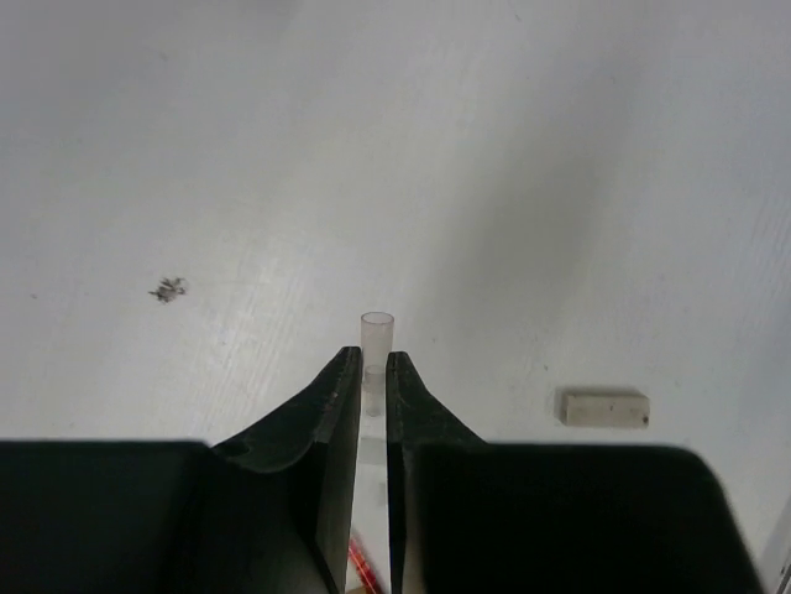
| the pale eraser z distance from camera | 31 centimetres. |
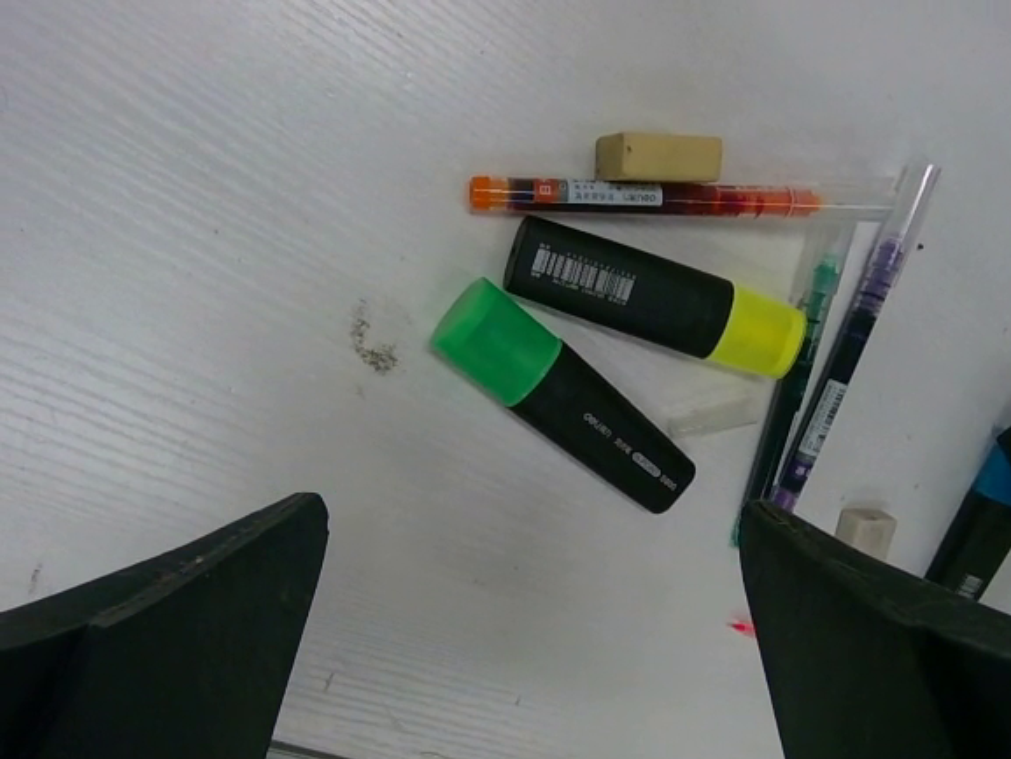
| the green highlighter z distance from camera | 21 centimetres. |
